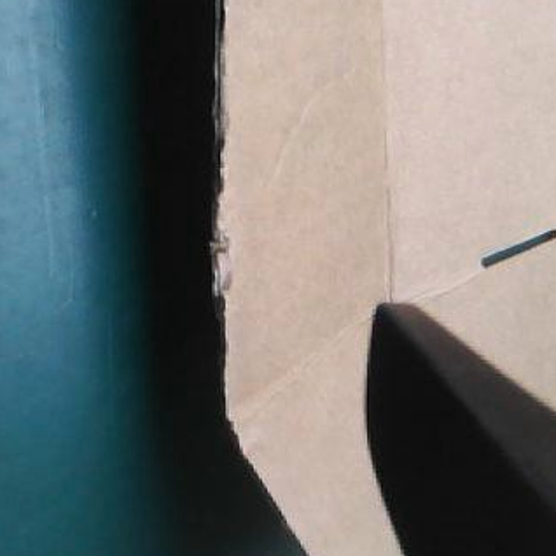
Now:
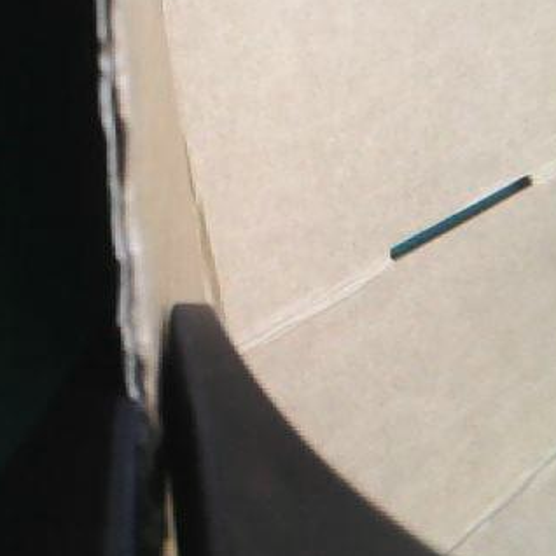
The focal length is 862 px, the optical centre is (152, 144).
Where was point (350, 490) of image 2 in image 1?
on the gripper
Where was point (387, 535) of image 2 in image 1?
on the gripper
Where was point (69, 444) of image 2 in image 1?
on the gripper
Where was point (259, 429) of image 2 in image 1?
on the gripper
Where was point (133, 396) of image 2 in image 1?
on the gripper
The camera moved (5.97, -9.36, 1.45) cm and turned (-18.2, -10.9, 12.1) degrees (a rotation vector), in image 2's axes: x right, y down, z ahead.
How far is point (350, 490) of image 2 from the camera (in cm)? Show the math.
Match in image 1: it moves with the camera, so can't triangulate
Estimated depth ≈ 7.4 cm
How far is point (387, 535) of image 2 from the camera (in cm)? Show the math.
Match in image 1: it moves with the camera, so can't triangulate
Estimated depth ≈ 6.7 cm
